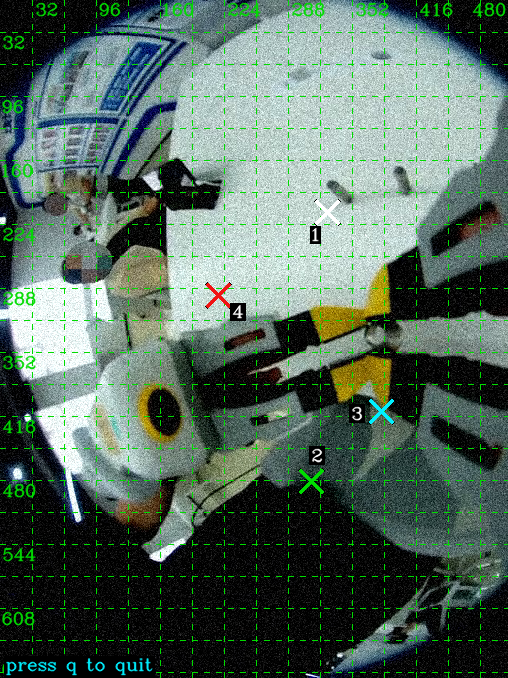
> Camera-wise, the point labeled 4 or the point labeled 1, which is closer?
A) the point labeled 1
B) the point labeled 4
A)
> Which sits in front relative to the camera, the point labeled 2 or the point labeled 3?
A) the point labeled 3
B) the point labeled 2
B)
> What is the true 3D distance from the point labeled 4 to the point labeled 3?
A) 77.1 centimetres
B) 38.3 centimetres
B)
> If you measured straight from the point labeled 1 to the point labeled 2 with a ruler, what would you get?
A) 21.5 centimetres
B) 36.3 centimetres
B)
